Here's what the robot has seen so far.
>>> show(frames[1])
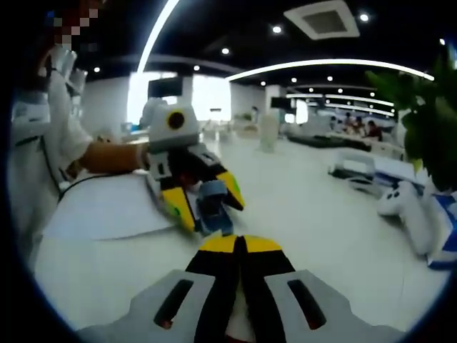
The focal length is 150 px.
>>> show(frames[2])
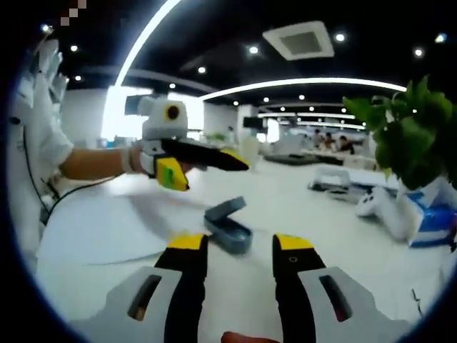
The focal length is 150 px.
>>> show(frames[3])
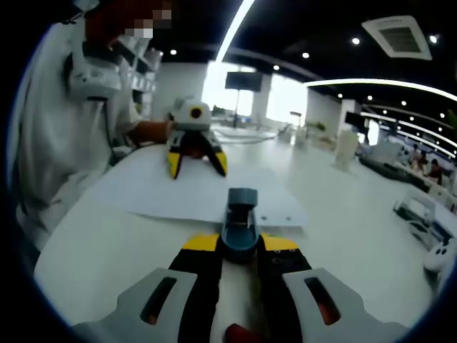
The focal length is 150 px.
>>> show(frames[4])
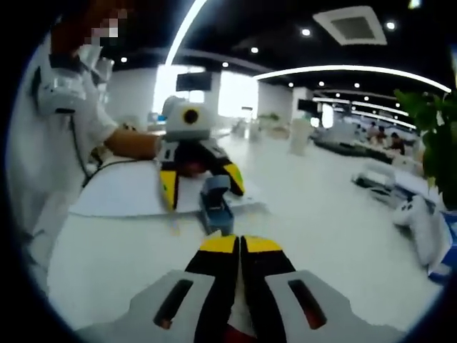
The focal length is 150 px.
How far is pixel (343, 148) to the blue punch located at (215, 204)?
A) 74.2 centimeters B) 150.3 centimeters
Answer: A
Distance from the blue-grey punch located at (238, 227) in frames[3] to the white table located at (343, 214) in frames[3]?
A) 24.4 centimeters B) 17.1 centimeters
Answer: B
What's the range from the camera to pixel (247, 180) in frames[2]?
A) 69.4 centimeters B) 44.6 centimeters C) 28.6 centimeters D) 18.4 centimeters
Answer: B
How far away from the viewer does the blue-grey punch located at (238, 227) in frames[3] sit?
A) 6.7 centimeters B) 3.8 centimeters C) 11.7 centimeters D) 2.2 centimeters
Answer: C
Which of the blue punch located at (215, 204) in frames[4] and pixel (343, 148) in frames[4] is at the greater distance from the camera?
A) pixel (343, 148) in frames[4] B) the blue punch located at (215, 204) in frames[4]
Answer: A
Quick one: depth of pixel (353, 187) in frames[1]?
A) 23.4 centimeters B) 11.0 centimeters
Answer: A
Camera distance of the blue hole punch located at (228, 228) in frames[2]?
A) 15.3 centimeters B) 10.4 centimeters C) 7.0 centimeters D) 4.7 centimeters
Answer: A
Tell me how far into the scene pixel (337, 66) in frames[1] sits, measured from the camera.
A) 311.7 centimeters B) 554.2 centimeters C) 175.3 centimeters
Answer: A
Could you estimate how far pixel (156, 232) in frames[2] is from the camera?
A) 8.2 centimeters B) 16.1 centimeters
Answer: B
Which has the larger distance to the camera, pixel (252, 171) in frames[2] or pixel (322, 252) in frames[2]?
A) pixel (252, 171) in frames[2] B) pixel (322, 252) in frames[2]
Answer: A
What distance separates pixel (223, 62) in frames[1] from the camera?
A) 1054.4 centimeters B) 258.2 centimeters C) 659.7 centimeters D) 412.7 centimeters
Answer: D
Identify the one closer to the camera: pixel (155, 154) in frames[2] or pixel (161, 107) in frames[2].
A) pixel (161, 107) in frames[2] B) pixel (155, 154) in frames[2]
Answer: B
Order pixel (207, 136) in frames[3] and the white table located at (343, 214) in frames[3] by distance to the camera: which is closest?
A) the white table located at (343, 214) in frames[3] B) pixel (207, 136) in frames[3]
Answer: A
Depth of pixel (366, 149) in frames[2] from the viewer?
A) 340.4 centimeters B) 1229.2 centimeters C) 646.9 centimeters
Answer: A
